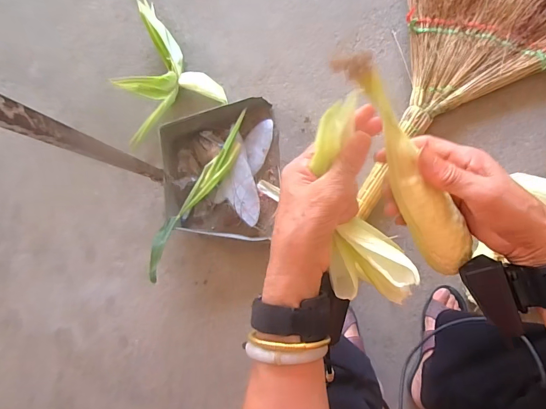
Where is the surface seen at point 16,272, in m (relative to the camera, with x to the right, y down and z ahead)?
(-0.596, 0.165, 0.921)

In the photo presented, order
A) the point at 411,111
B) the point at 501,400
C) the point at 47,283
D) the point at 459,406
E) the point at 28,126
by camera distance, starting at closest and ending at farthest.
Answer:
the point at 28,126 < the point at 501,400 < the point at 459,406 < the point at 411,111 < the point at 47,283

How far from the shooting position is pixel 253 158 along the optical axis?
31.15 inches

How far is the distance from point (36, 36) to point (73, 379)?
791mm

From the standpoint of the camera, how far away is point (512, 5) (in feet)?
2.186

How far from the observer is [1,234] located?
945 mm

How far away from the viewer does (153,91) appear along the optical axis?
32.39 inches

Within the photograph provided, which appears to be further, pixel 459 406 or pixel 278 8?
pixel 278 8

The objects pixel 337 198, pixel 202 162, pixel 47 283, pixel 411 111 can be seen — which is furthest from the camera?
pixel 47 283

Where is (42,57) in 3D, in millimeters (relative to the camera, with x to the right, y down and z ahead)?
(-516, -333, 908)

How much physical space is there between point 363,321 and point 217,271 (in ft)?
1.163

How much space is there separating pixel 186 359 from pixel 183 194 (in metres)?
0.389

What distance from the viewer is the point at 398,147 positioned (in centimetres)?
26.3

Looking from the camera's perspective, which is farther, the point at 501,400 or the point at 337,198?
the point at 501,400

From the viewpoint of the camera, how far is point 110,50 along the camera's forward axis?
906 millimetres

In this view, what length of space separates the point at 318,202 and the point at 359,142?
0.181 feet

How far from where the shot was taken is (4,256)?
93.6 cm

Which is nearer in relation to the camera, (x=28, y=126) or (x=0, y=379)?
(x=28, y=126)

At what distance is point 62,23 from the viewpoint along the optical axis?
2.978 feet

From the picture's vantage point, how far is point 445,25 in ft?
2.271

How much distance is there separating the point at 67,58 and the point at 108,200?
339 mm

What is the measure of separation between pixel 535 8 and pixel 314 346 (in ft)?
2.649

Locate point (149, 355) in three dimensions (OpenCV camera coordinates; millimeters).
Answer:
(-278, 353, 847)
